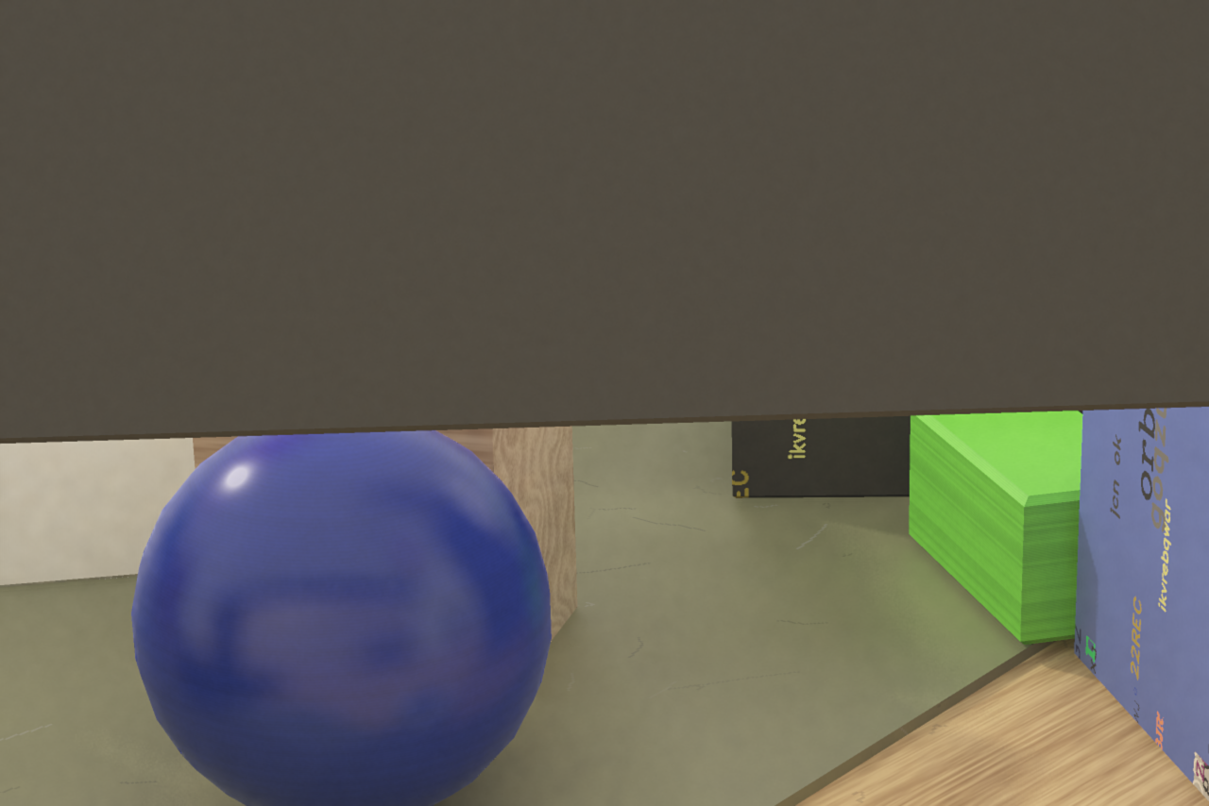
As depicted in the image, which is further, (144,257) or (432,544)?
(432,544)

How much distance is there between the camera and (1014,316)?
28.7 centimetres

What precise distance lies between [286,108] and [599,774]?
0.182m

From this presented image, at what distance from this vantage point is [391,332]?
286 mm

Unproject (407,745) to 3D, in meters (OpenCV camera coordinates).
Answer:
(-0.030, 0.051, 0.385)

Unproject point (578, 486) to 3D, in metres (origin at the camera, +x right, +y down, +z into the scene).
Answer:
(-0.006, 0.018, 0.563)

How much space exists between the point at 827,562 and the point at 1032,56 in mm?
250

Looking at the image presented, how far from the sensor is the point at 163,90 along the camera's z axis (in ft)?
0.909

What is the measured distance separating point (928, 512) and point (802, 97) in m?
0.246

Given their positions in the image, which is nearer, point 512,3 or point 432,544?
point 512,3

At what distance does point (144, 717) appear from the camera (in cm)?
45.5

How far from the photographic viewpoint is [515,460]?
1.491 ft

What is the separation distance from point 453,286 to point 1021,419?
24.5 cm

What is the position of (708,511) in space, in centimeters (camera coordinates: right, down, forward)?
(2.2, 2.3, 54.7)

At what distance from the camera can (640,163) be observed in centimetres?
28.1

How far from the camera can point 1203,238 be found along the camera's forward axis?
28.5 centimetres

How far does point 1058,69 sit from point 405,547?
0.143 m

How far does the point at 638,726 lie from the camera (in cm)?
44.7

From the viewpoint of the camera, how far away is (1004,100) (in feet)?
0.917

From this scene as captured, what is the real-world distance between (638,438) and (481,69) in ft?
1.049
